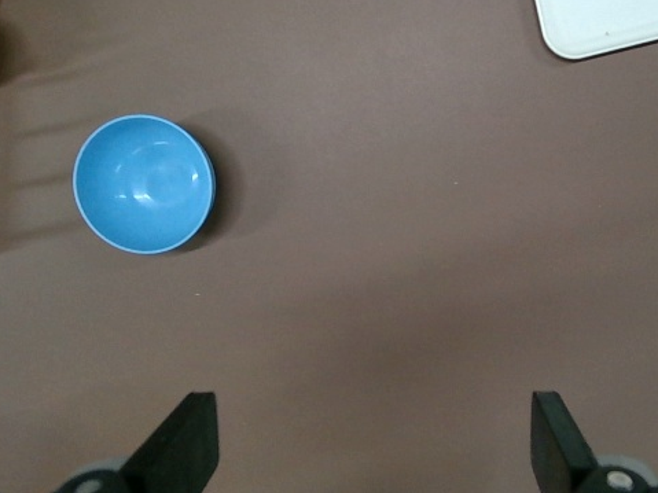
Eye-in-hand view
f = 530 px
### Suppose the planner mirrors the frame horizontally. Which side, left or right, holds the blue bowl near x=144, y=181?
Right.

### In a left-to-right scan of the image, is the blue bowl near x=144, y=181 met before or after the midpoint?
Before.

